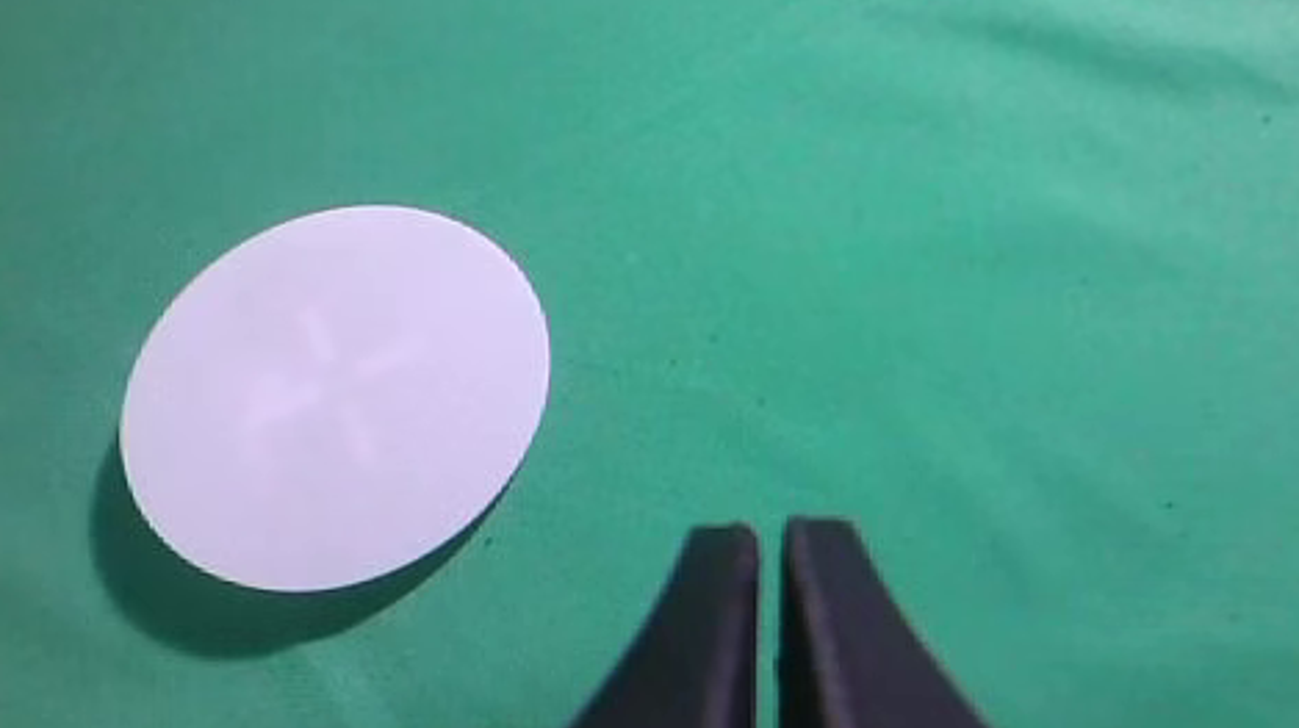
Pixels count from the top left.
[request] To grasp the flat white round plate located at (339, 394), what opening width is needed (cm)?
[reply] 11.8 cm
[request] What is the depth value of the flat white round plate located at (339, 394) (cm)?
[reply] 38.2 cm
